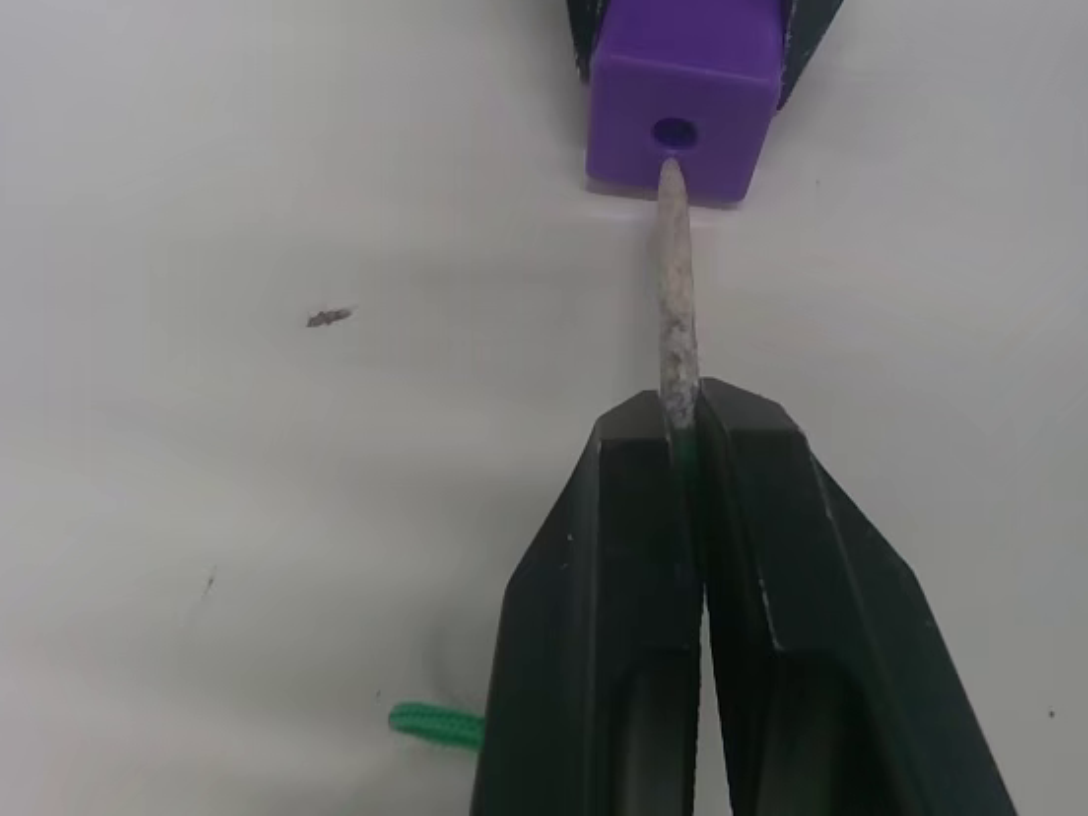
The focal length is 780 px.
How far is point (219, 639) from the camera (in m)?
0.107
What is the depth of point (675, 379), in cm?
9.4
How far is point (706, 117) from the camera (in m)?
0.127
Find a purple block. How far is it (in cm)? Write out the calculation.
Location: (686, 56)
Opposite edges: (594, 60), (779, 90)
Size in the image = √((779 − 594)² + (90 − 60)²) = 187 px
Real size ≈ 2.9 cm
Depth = focal length × real size / size in the image = 780 × 2.9 / 187 = 12.1 cm
